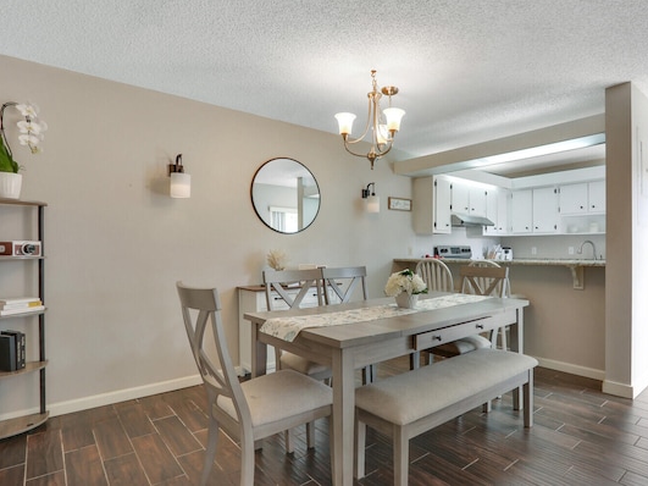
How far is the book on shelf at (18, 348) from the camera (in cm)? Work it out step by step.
Opposite edges: (8, 330), (22, 369)
Actual span: about 25.9 cm
Apparent span = sqrt((22 - 8)^2 + (369 - 330)^2) = 41 px
Focal length: about 390 px
Depth = focal length * actual span / apparent span = 390 * 25.9 / 41 = 246.4 cm
